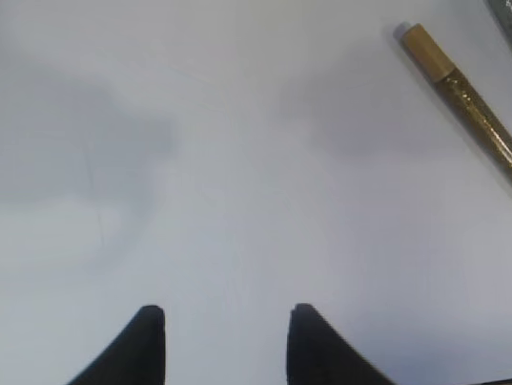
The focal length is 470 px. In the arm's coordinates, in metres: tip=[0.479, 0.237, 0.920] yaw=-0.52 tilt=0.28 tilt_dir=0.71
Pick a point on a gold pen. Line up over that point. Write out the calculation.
Gold pen: at (451, 83)
Going straight down, the gripper lands at: (199, 243)
Error right in the picture ≈ 0.132 m
Error up in the picture ≈ 0.087 m
Picture right, in the arm's axes = (cos(yaw), sin(yaw)) = (cos(-0.52), sin(-0.52)) = (0.868, -0.497)
Picture up, in the arm's axes = (-sin(yaw), cos(yaw)) = (0.497, 0.868)
Move = error right × picture right + error up × picture up = 0.132 × (0.868, -0.497) + 0.087 × (0.497, 0.868) = (0.158, 0.010) m
New position = tip + move = (0.479, 0.237) + (0.158, 0.010) = (0.637, 0.247) m
Length of the move = √(0.158² + 0.010²) = 0.158 m
Already lined up (within 0.02 m)? 0.158 ≥ 0.02, so no
